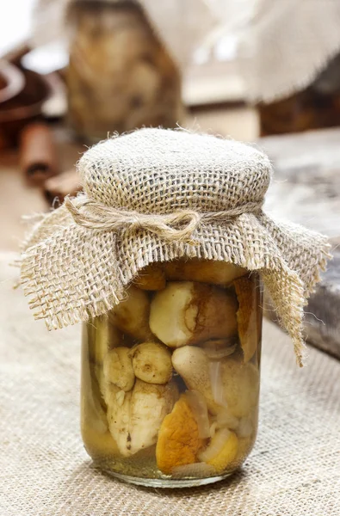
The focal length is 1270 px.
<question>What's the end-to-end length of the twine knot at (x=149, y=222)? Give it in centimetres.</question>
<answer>Best guess, 8 centimetres.</answer>
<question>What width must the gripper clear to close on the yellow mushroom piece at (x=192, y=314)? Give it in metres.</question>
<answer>roughly 0.04 metres</answer>
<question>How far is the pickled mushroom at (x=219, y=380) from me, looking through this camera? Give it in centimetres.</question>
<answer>60 centimetres from the camera.</answer>
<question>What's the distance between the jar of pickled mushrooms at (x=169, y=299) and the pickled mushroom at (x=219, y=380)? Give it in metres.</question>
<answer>Somewhere around 0.05 metres.</answer>
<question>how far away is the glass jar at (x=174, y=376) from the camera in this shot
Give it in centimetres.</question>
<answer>It's about 59 centimetres away.</answer>
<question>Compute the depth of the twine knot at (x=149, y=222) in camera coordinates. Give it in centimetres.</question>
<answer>I'd say 57 centimetres.</answer>
